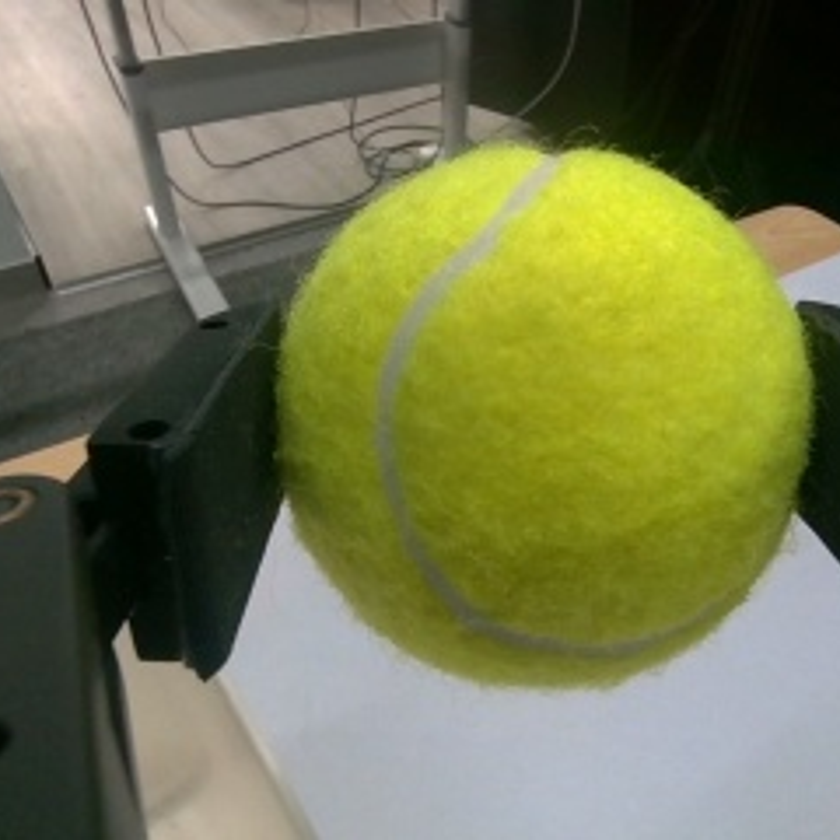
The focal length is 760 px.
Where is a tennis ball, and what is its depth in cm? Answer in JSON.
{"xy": [544, 386], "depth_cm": 8.4}
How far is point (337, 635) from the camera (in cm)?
32.6
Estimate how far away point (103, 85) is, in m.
2.471
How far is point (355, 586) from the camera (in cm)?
10.0
